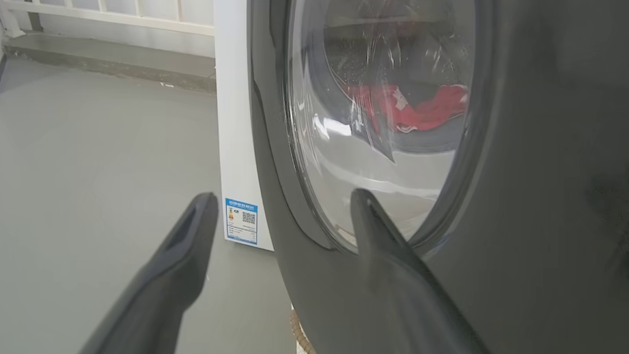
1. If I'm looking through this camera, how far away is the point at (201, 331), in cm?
51.7 cm or so.
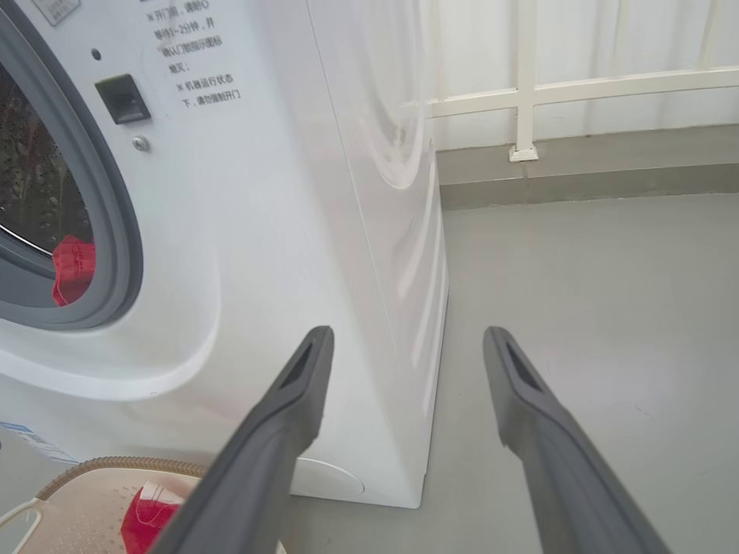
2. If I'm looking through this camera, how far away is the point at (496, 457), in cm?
45.0 cm or so.
